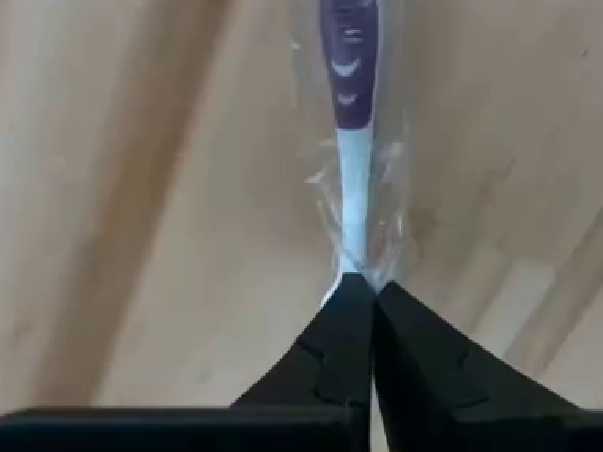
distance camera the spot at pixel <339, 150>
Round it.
11 cm
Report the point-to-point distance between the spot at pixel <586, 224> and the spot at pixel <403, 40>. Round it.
6 cm
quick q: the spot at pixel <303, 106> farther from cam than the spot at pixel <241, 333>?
no
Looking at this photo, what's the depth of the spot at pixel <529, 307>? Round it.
12 cm
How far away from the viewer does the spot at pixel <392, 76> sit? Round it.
11 cm
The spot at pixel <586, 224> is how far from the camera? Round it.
11 cm
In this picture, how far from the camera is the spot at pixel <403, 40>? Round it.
11 cm
